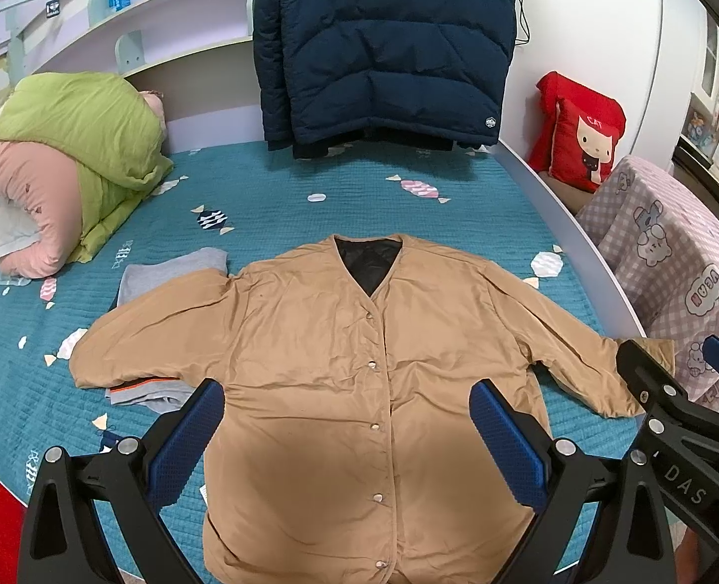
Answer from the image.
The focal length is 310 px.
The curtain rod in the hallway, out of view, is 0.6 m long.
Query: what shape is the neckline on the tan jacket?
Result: It's a V-shape.
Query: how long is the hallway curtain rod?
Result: 0.6 m
Query: So how far is the navy puffer jacket located at column 382, row 54 from the grey folded garment located at column 163, row 271? In millimetres, please.
Result: Roughly 621 millimeters.
Query: Which is the more distant of the navy puffer jacket located at column 382, row 54 and the surface at column 598, row 368?
Result: The navy puffer jacket located at column 382, row 54.
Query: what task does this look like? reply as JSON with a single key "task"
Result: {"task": "folding or laying out clothes"}
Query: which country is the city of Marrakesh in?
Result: Marrakesh is in Morocco.
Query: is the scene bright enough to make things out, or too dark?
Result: bright enough, evenly lit
